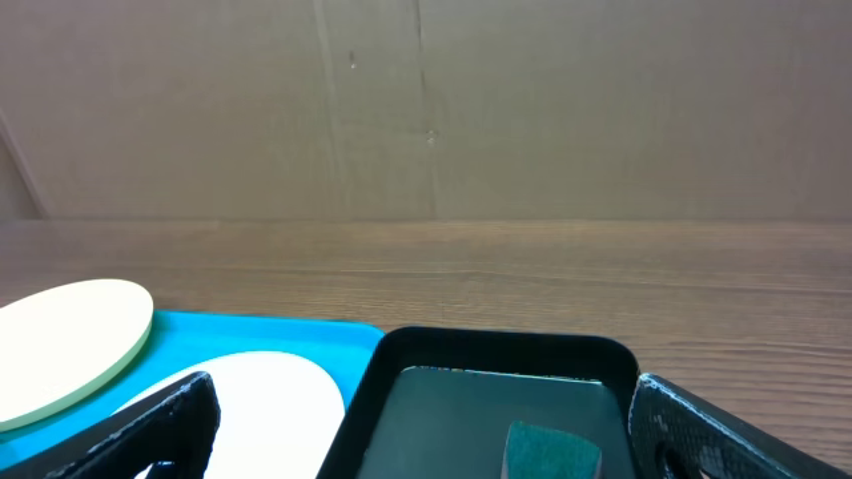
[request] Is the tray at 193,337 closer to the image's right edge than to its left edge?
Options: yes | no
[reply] no
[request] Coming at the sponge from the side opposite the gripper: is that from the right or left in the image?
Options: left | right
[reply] right
